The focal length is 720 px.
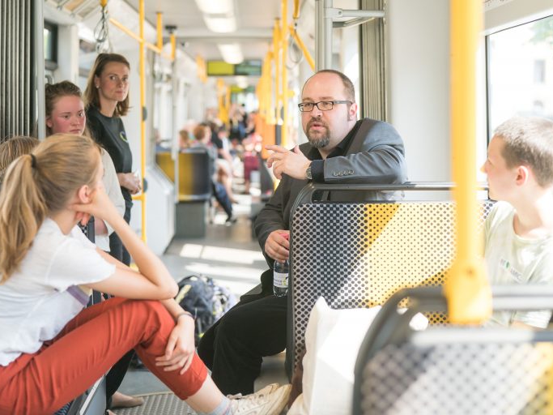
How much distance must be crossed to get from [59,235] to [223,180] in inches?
450

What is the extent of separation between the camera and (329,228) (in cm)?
245

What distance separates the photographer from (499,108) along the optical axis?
393cm

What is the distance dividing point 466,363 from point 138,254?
4.55 ft

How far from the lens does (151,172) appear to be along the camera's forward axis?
907cm

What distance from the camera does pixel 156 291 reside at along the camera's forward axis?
2.32 m

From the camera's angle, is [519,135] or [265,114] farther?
[265,114]

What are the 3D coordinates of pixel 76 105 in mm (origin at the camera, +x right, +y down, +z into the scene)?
(-1007, -512, 3625)

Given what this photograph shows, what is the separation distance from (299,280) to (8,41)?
214 cm

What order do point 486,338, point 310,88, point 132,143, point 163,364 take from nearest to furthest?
point 486,338
point 163,364
point 310,88
point 132,143

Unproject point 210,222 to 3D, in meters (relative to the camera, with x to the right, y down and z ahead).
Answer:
(-1.12, 0.26, 12.25)

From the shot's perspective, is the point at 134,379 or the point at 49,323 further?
the point at 134,379

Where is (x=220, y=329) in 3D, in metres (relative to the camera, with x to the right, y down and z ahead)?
(-0.24, 0.53, 3.14)

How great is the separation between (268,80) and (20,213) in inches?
426

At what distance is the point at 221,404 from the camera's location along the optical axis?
2.49 metres

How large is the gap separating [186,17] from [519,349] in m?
9.13

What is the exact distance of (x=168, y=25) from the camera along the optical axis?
10495 mm

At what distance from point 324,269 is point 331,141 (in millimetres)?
853

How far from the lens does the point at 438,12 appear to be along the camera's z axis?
4139 mm

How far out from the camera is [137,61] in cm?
920

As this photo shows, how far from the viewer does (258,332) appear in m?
3.09

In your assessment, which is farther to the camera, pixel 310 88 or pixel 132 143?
pixel 132 143

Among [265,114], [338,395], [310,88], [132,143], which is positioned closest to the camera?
[338,395]
